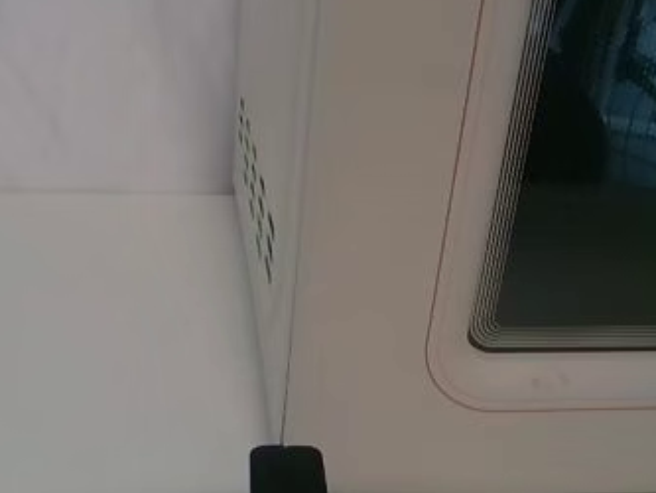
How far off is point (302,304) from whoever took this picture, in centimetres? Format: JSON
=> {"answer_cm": 24.2}
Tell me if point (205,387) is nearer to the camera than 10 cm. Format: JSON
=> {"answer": false}
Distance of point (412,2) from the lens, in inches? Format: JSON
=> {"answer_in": 7.8}
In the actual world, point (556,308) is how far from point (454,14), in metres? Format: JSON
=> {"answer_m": 0.105}
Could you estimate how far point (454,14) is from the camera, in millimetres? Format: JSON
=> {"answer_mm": 202}
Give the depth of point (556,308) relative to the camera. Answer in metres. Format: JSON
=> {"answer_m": 0.259}
